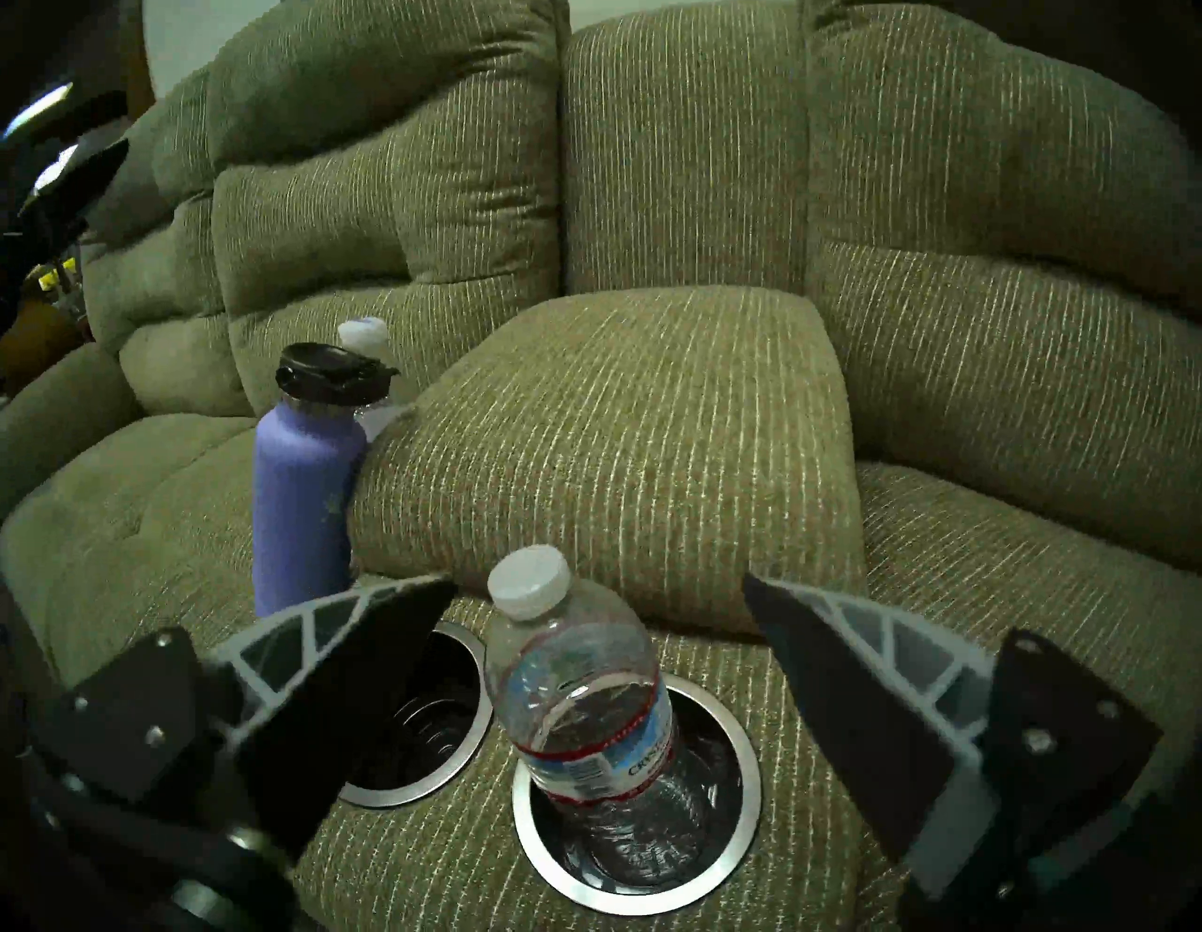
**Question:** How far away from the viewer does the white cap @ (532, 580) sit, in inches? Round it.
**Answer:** 6 inches.

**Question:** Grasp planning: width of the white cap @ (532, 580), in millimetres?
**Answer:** 26 millimetres.

